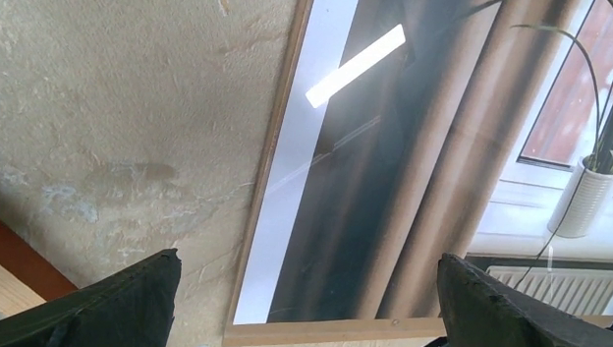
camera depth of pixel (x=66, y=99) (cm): 14.7
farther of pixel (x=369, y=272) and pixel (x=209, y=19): pixel (x=369, y=272)
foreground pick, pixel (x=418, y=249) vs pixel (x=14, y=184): pixel (x=14, y=184)
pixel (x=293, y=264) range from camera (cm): 20.1
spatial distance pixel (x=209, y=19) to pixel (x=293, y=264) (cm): 11.3
